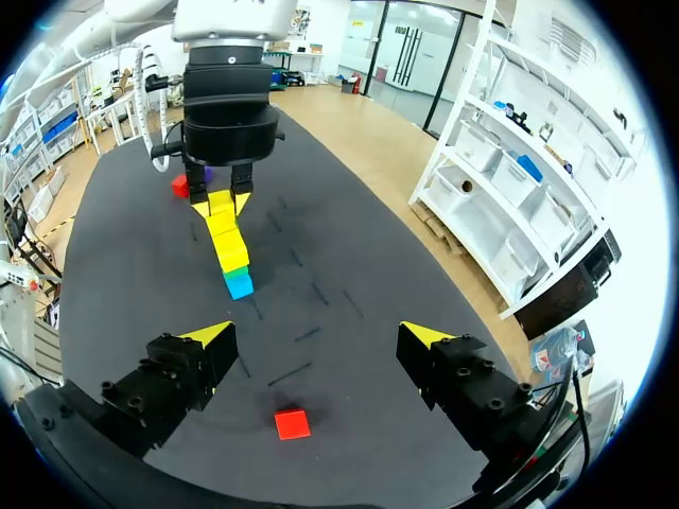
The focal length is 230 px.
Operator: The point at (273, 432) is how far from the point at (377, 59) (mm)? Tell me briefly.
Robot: The distance from the point at (377, 59) to the point at (273, 432) is 4237 millimetres.
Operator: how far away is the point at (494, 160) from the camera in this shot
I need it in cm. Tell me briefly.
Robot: From the viewpoint of this photo, the point at (494, 160) is 100.4 centimetres away.
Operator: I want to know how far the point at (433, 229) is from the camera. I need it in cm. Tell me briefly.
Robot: Seen from the camera, the point at (433, 229) lies at a depth of 147.6 centimetres.
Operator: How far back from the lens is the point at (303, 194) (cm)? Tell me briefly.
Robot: The camera sees the point at (303, 194) at a depth of 41.2 centimetres.
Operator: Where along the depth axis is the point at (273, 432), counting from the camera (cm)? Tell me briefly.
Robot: The camera sees the point at (273, 432) at a depth of 18.0 centimetres.
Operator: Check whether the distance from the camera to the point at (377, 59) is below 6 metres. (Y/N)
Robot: Y
